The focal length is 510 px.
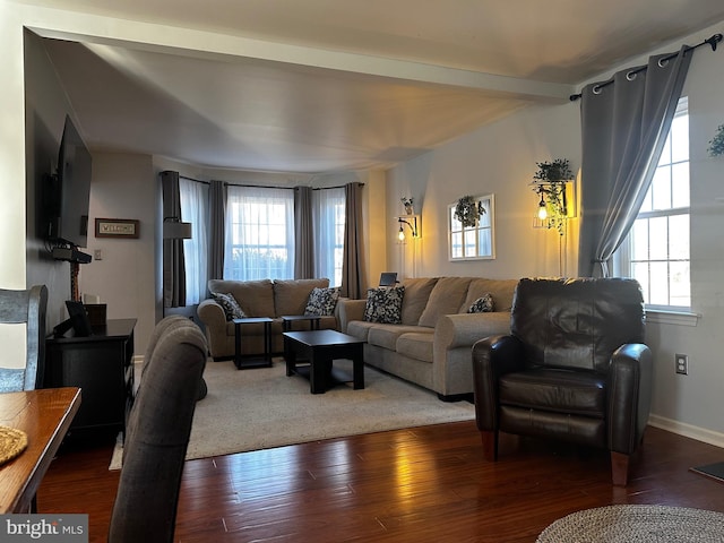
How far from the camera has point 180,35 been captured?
2.95 m

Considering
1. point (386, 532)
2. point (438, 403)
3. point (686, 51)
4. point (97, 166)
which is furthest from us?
point (97, 166)

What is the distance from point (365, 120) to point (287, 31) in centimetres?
186

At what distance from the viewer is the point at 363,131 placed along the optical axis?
5.18 m

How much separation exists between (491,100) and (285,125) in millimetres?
1915

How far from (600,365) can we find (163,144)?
15.8ft

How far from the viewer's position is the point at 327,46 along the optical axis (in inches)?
127

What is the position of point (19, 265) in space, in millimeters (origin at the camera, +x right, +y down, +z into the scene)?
(-1823, -33, 2717)

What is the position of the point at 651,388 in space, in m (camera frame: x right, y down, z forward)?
(1.54, 0.63, 2.72)

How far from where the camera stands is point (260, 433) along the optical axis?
126 inches

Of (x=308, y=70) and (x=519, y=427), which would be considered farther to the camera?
(x=308, y=70)

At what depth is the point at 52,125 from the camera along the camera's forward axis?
136 inches

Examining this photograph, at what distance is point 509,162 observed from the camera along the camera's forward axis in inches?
184

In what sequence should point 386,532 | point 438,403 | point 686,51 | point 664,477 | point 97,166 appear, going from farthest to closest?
point 97,166
point 438,403
point 686,51
point 664,477
point 386,532

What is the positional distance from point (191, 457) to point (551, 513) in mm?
1856

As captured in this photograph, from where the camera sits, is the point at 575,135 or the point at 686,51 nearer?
the point at 686,51

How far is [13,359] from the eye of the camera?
279 centimetres

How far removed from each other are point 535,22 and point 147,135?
3.89 m

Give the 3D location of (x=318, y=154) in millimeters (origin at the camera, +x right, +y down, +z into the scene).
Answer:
(-522, -1404, 6117)

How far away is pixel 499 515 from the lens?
2.16 meters

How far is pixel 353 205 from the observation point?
22.9ft

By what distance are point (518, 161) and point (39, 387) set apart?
4020 millimetres

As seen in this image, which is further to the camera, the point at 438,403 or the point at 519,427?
the point at 438,403
